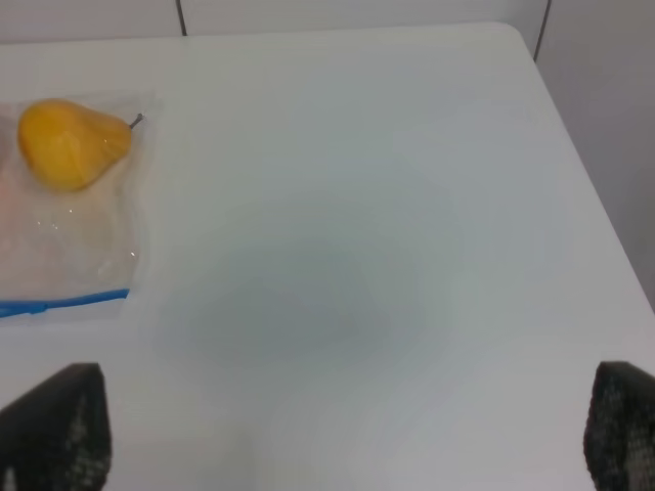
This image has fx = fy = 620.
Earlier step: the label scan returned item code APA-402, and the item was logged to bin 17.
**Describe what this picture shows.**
A gripper's dark fingertips frame a mostly empty white surface, with a yellow pear and a clear plastic bag with a blue strip at the left edge.

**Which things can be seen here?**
A pear, a clear plastic bag with a blue strip, a white table and two dark gripper fingertips.

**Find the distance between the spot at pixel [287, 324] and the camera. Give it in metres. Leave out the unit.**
0.439

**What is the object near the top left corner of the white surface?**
a yellow pear

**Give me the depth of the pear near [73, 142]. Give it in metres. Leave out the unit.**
0.461

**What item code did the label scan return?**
The label scan returned item code APA-402.

